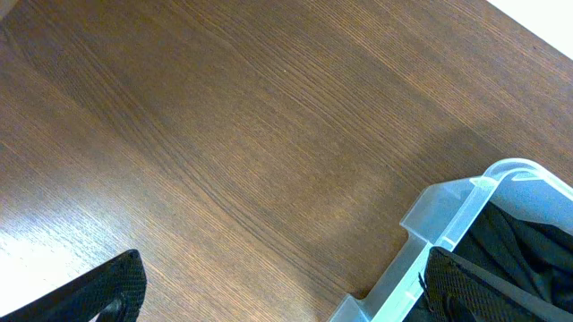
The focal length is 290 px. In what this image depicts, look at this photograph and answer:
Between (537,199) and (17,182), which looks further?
(17,182)

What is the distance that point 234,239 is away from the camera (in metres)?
0.35

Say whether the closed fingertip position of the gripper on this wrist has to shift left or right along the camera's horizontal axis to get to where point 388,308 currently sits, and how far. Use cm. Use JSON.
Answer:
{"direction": "right", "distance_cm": 7.9}

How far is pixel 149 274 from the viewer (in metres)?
0.35

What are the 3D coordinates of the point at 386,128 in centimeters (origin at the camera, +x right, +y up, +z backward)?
(12.2, 4.1, -35.8)

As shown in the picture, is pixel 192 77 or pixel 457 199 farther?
pixel 192 77

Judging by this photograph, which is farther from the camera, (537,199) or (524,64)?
(524,64)

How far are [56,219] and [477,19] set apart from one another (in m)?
0.58

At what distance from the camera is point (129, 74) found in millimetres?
367

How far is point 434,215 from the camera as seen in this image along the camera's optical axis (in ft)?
0.88

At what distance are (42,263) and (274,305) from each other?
288mm

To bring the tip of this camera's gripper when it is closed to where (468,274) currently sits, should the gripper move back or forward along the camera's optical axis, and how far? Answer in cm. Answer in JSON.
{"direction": "back", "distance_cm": 2.1}

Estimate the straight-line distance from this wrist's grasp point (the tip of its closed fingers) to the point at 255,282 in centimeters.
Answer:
27.8

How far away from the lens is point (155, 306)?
1.139ft

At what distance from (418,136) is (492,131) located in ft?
0.30

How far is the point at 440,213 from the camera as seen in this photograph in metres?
0.25

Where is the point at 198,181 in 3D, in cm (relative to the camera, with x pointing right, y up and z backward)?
(-10.9, -2.4, -35.6)

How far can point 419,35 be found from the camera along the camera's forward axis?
0.37 m

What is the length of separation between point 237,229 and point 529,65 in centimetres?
41.7

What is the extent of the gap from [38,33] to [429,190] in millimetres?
530

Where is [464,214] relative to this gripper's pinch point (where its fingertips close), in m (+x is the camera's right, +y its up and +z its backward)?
(0.135, -0.006, -0.124)

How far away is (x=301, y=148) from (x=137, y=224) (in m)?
0.22

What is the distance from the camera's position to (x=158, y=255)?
351 mm

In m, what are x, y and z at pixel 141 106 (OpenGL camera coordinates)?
(-0.183, 0.069, -0.364)

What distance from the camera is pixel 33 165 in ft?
1.18
